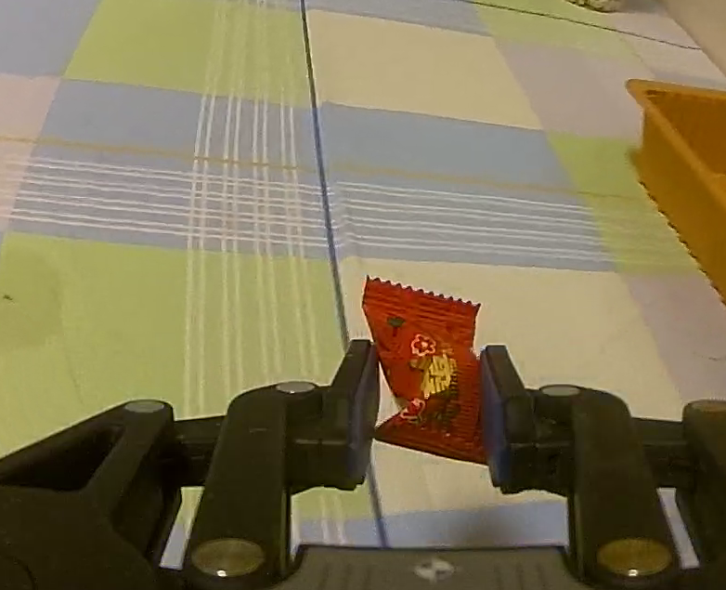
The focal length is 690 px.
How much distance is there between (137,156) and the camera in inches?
15.49

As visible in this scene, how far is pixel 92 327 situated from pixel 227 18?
0.323 metres

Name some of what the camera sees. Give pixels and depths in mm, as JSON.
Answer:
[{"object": "red packet", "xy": [428, 374], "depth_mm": 155}]

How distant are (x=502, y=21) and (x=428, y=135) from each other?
0.764ft

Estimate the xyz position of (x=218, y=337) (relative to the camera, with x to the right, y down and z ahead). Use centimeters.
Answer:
(-6.8, 2.1, 32.4)

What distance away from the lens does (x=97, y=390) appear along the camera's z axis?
0.943ft

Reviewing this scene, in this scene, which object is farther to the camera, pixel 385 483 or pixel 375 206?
pixel 375 206

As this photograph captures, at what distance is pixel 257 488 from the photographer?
8.0 centimetres

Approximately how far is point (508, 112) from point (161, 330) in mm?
324

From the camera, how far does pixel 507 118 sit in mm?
508

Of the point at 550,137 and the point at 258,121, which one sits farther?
the point at 550,137

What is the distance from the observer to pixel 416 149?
457 millimetres

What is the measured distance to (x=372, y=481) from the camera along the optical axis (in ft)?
0.950

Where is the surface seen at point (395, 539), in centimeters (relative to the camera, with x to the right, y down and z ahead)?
(1.2, 10.0, 27.3)

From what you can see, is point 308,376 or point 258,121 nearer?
point 308,376

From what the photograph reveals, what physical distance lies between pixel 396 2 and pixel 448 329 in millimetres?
527

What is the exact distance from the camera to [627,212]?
45.6 centimetres

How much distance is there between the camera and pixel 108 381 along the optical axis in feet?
0.961
